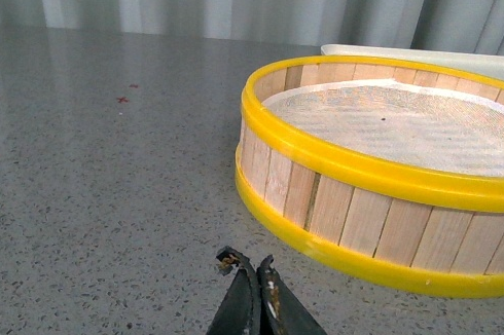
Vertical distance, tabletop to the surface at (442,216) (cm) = 4.7
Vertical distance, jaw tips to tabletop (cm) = 7.7
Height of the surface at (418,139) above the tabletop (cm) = 2.8
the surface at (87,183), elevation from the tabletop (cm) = 0.0
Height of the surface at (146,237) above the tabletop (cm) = 0.0
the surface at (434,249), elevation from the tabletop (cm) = 2.8
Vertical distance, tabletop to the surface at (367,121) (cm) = 2.8
